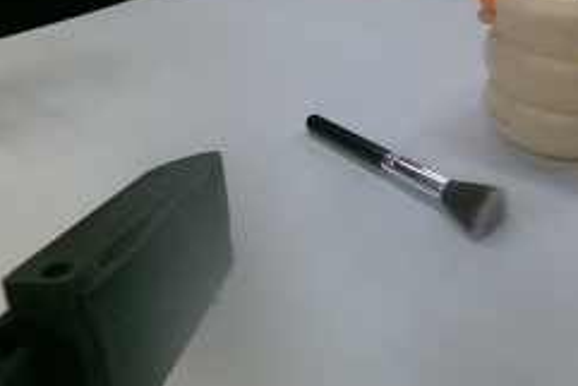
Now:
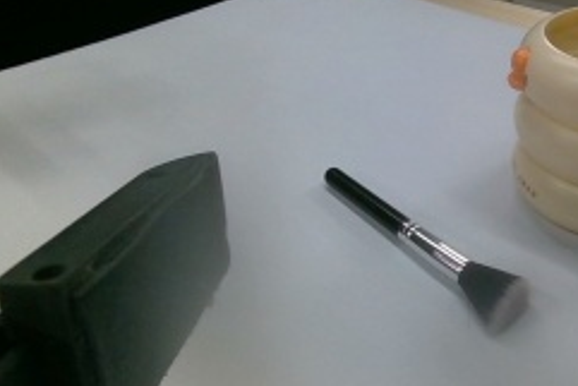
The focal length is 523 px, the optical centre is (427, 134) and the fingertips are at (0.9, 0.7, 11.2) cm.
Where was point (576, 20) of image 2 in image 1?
out of view
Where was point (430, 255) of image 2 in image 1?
[414, 179]
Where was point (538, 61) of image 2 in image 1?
out of view
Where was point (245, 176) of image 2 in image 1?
[229, 131]
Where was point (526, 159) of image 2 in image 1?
[496, 91]
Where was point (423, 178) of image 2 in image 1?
[400, 120]
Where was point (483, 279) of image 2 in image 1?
[463, 193]
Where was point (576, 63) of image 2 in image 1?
out of view
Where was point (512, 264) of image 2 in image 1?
[489, 182]
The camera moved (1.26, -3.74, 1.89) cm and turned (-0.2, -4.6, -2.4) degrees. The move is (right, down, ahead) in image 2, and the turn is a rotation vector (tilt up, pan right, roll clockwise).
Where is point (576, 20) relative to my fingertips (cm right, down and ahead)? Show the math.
Same point in image 1: out of view, so can't triangulate
Estimated depth ≈ 29.0 cm
Right of the camera = (x - centre x) × depth / focal length = (576 - 427) × 29.0 / 523 = 8.3 cm
Down from the camera = (y - centre y) × depth / focal length = (20 - 134) × 29.0 / 523 = -6.3 cm
Offset = (right, down, depth) - fingertips = (8.3, -6.3, 29.0) - (0.9, 0.7, 11.2) = (7.4, -7.0, 17.8) cm
Would closing now pinch that exact spot? no
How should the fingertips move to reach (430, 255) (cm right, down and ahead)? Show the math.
Same point in image 1: (414, 179)
Lens distortion: small
With the camera's turn undone = (414, 179) rotated by (0.2, 4.6, 2.4) degrees = (454, 178)
Disparity in y = 178 - 255 = -77 px
Pixels from centre = 178 - 134 = 44 px
Depth = (focal length × move down - pixels from centre × move ahead) / disparity = (523 × (-3.74) - 44 × 1.89) / (-77) = (-1956.02 - 83.16) / (-77) = -2039.18 / (-77) = 26.5 cm
Right of the camera = (x - centre x) × depth / focal length = (430 - 427) × 26.5 / 523 = 0.2 cm
Down from the camera = (y - centre y) × depth / focal length = (255 - 134) × 26.5 / 523 = 6.1 cm
Offset = (right, down, depth) - fingertips = (0.2, 6.1, 26.5) - (0.9, 0.7, 11.2) = (-0.7, 5.4, 15.3) cm
Would closing now pinch that exact spot? no
